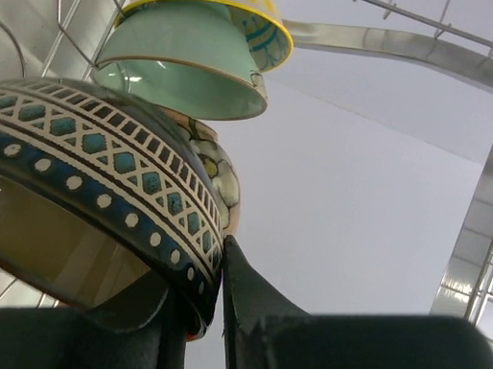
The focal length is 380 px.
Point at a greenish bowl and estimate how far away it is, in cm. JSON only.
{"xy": [178, 55], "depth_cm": 20.3}
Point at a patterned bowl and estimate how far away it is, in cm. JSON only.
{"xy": [68, 181], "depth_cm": 8.8}
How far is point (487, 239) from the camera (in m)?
0.30
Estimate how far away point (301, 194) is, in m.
0.83
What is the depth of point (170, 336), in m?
0.08
